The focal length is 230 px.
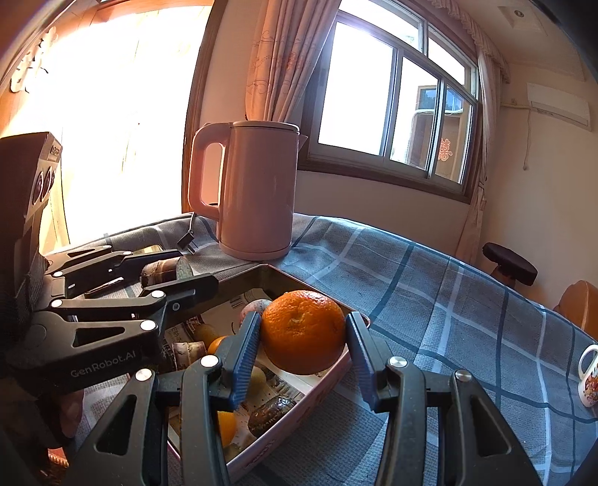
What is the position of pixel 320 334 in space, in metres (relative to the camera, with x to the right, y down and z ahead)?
(0.009, 0.036, 0.103)

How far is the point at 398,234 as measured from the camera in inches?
62.37

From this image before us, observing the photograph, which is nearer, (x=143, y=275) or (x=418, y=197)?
(x=143, y=275)

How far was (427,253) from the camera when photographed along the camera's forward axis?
368 millimetres

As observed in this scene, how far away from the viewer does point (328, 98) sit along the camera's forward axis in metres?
1.043

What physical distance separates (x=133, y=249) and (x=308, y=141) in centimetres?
98.6

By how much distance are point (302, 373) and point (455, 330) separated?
0.878ft

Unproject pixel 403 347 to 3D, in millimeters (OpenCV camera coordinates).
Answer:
(120, 107, 238)

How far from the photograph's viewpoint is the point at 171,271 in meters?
0.131

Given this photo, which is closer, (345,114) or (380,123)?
(345,114)

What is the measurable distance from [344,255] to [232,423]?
325mm

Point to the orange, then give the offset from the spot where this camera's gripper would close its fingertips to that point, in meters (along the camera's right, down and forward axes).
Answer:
[302, 332], offset (-0.001, -0.001, -0.026)

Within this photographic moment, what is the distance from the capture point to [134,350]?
0.229ft

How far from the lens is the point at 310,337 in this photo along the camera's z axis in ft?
0.335

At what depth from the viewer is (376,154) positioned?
128.7 centimetres

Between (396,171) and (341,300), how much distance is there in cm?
139.1

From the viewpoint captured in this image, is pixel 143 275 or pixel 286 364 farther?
pixel 143 275

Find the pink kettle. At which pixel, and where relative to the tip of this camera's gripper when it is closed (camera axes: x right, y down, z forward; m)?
[254, 190], offset (-0.075, -0.142, 0.218)

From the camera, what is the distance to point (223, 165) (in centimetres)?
34.7
